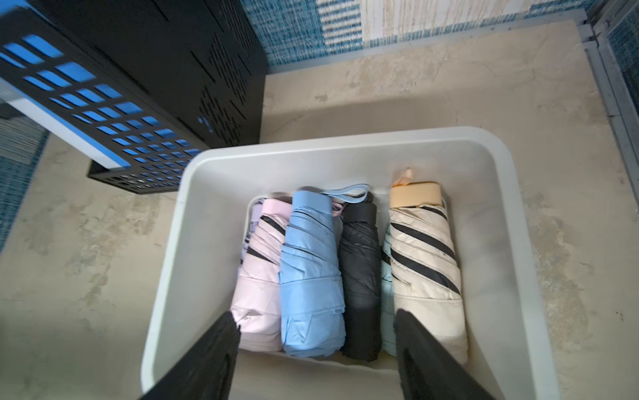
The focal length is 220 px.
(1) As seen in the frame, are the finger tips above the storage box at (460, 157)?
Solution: No.
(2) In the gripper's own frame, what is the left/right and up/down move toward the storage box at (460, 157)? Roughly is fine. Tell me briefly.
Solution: Correction is 124mm to the right and 30mm up.
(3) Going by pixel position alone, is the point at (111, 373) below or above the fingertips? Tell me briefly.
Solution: The point at (111, 373) appears below the fingertips in the photo.
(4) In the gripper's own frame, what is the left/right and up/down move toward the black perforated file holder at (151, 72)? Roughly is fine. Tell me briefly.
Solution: Correction is 151mm to the left and 92mm up.
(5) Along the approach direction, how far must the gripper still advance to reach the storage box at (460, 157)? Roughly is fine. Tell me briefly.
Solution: About 127mm, forward only.
